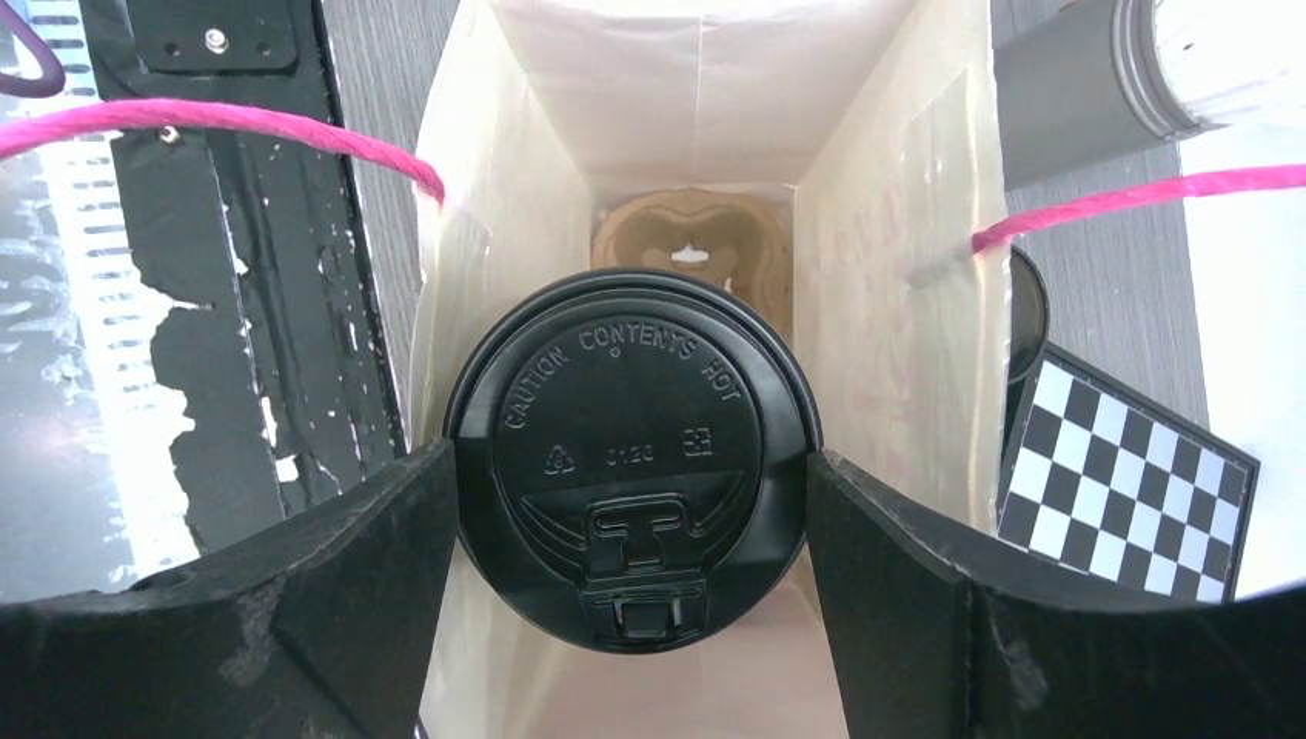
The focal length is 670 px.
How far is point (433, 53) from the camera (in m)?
0.38
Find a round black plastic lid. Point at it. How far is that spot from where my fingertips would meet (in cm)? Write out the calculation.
Where the fingertips would meet: at (631, 459), depth ≈ 14.9 cm
Round black plastic lid: at (632, 427), depth ≈ 14.1 cm
Forward = object depth - fingertip depth = 14.1 - 14.9 = -0.8 cm
Right of the fingertips ≈ 0.0 cm
Down from the fingertips ≈ -0.8 cm
Distance = √(forward² + right² + down²) = √((-0.8)² + 0.0² + (-0.8)²) = 1.1 cm
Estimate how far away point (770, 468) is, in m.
0.14
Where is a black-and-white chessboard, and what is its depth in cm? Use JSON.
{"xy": [1126, 485], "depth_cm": 55.3}
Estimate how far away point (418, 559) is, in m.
0.12
